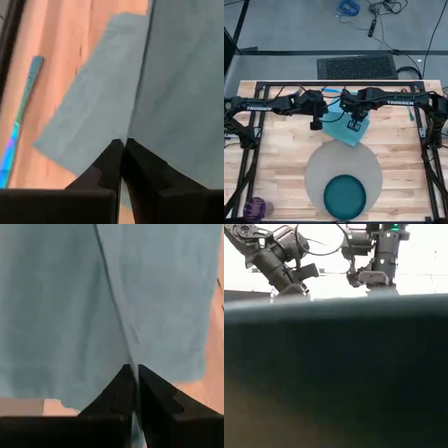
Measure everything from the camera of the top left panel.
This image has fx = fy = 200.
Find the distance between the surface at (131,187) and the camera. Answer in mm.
89 mm
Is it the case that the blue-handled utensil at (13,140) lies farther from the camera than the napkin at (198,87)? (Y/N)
Y
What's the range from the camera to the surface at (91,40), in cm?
29.7 cm
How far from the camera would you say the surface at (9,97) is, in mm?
307 mm
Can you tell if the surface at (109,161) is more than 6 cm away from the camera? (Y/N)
Y
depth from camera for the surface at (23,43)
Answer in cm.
34.1 cm
